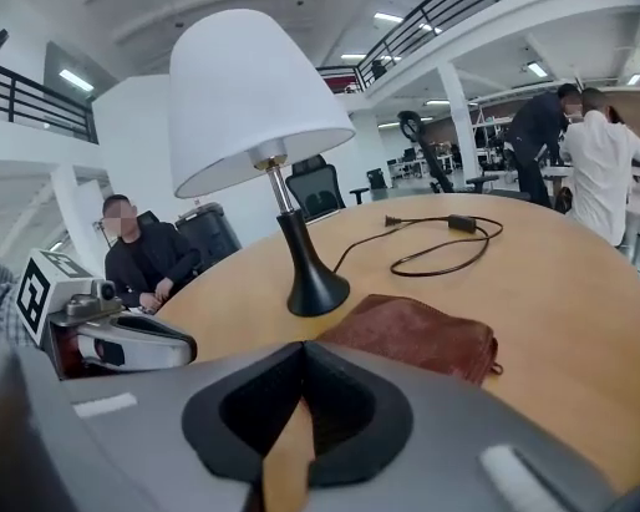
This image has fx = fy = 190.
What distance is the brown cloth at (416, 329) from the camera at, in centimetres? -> 14.6 cm
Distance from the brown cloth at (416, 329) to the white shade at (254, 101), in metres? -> 0.214 m
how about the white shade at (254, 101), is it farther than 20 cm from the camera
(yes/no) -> no
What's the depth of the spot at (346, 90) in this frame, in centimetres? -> 368.5 cm
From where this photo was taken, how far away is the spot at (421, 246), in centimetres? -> 31.0 cm
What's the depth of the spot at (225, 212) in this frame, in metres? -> 2.253 m
